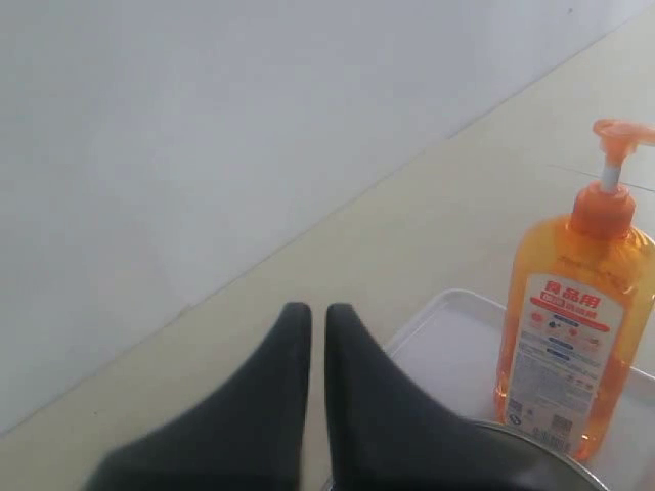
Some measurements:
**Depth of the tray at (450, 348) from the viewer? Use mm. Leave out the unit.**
541

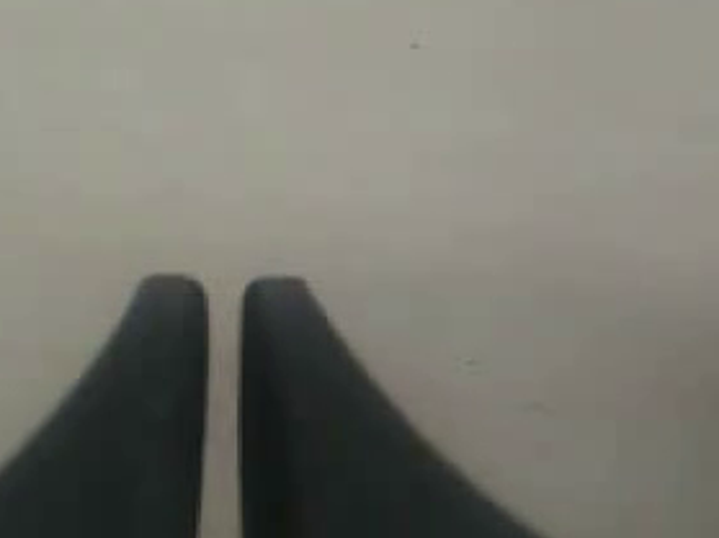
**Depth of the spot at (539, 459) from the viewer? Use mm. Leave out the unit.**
372

